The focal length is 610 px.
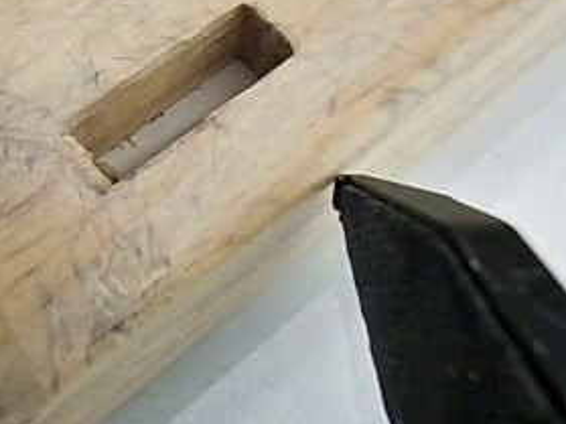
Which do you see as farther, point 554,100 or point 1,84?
point 554,100

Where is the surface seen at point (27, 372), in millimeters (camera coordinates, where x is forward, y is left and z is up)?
(83, 35, -22)

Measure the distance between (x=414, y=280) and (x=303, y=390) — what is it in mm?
45

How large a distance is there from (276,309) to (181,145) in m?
0.040

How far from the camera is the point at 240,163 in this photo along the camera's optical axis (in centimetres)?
9.7

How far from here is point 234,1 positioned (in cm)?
10.8

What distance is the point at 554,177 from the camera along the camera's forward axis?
14.1 cm

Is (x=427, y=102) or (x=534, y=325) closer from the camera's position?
(x=534, y=325)

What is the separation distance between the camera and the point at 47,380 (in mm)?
83

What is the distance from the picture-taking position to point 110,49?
0.343ft

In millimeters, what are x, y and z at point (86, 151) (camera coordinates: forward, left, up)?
(98, 32, 10)

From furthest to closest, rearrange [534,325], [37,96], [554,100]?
[554,100], [37,96], [534,325]

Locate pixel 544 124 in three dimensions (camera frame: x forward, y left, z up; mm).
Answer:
(144, -54, 19)

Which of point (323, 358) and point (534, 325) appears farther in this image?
point (323, 358)

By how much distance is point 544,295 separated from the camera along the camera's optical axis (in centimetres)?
6.9

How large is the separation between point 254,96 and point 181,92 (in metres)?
0.019

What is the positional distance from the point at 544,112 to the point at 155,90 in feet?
0.280

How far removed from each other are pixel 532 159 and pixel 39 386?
0.356 feet

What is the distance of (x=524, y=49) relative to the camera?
0.403ft

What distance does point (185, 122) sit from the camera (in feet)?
0.371

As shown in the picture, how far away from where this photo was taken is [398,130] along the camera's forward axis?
0.106 metres

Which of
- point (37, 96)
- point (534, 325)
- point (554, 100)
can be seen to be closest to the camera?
point (534, 325)

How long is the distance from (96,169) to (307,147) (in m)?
0.034
